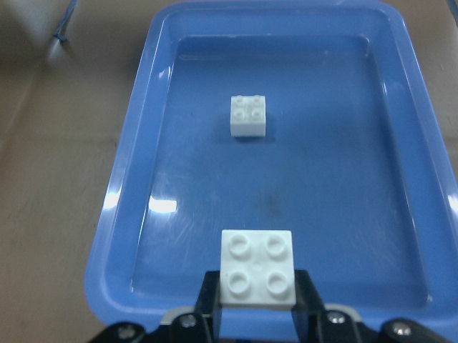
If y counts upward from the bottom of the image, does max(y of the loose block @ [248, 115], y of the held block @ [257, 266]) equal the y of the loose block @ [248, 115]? yes
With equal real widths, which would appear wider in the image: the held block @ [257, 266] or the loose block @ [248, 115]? the held block
